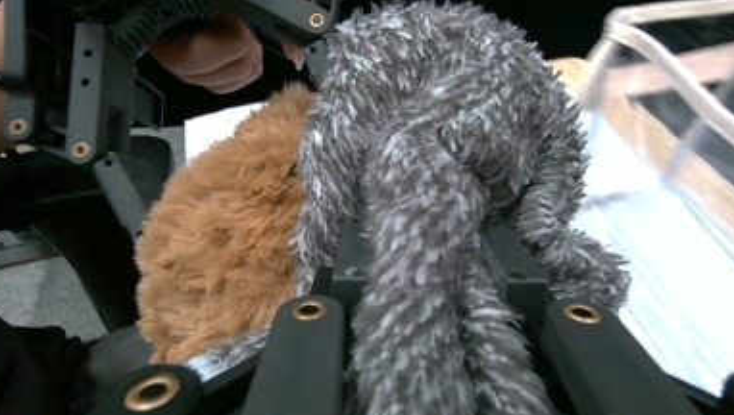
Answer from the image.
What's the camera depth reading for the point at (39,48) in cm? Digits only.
15.8
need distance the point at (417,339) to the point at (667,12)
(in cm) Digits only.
38.2
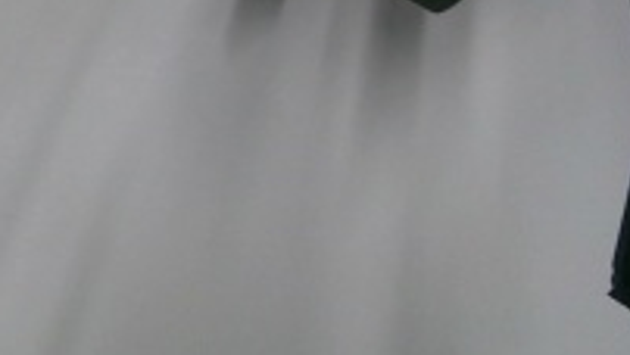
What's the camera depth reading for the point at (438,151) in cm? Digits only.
24.6
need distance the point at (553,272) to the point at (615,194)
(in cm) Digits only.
3.5
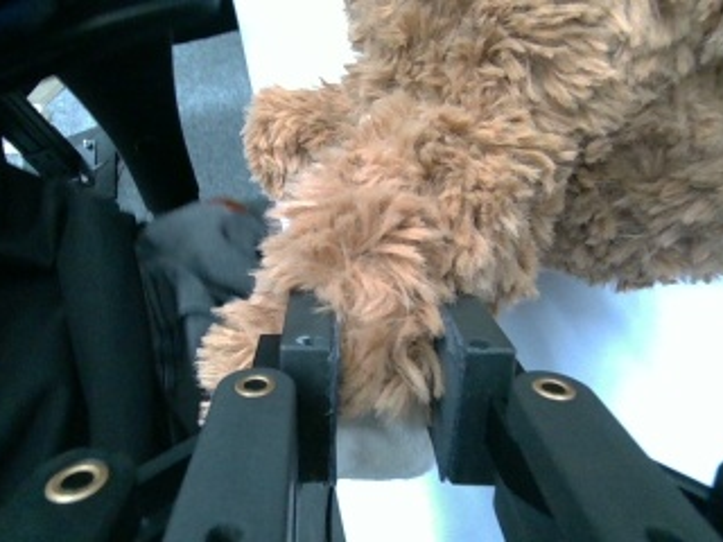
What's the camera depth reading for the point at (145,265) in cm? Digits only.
34.8
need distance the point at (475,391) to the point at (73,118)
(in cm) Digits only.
162.2
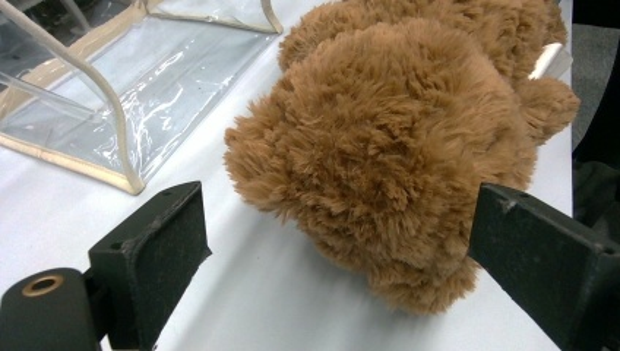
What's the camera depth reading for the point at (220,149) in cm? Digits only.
27.5
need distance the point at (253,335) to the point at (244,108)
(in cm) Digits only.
19.9
